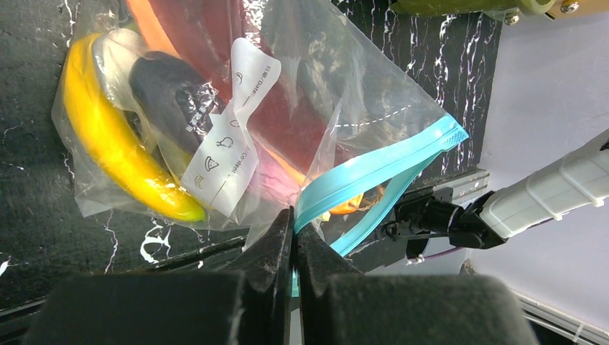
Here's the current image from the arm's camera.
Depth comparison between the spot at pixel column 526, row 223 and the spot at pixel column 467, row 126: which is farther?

The spot at pixel column 467, row 126

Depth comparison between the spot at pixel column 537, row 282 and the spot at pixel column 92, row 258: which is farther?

The spot at pixel column 537, row 282

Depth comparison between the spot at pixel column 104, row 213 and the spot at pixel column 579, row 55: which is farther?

The spot at pixel column 579, row 55

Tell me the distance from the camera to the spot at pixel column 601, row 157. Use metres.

About 0.32 metres

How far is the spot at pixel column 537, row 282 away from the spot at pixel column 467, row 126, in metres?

About 0.42 metres

